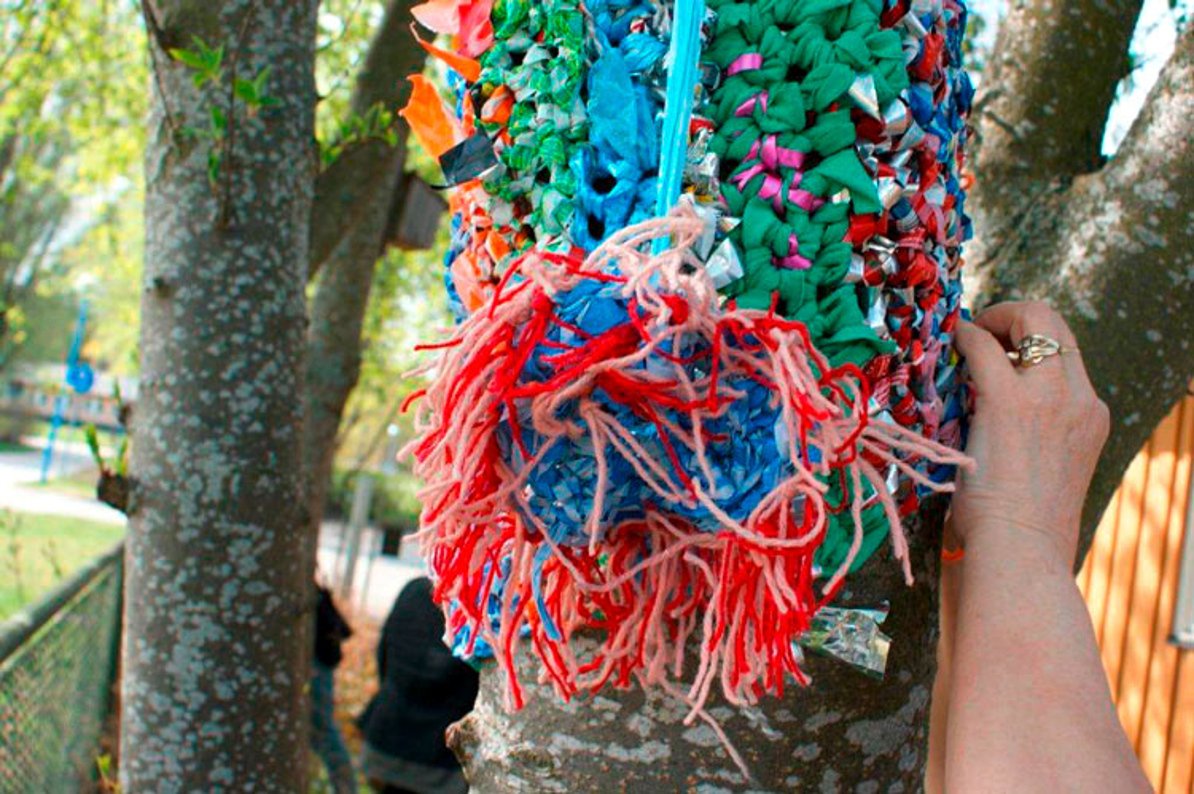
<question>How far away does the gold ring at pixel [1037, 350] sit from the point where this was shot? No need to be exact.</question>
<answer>62cm</answer>
